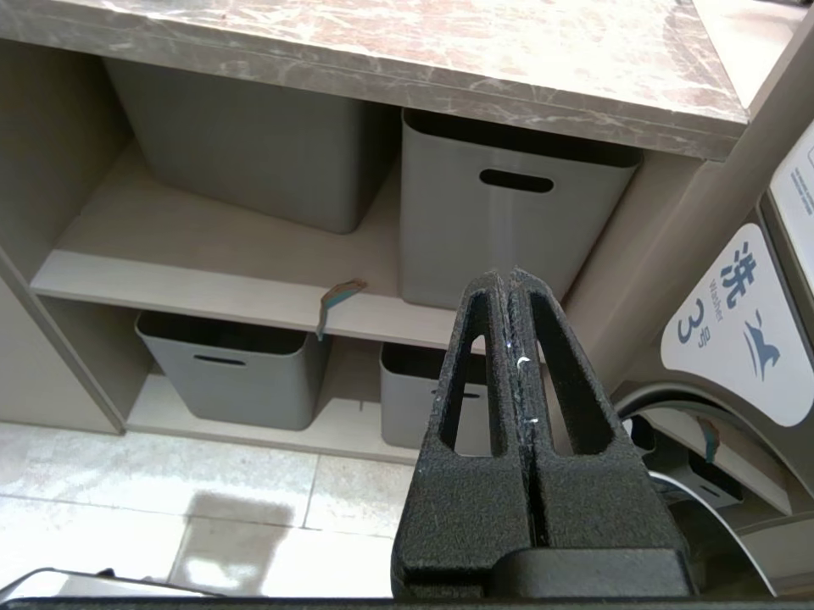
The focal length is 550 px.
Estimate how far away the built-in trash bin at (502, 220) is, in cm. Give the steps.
Physical span ≈ 23.0 cm
Opposite edges: (401, 204), (597, 236)
Span in pixels = √((597 - 401)² + (236 - 204)²) = 199 px
Distance = focal length × physical span / span in pixels = 550 × 23.0 / 199 = 63.6 cm
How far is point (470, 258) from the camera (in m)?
0.70
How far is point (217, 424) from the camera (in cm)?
106.4
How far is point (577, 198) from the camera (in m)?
0.60
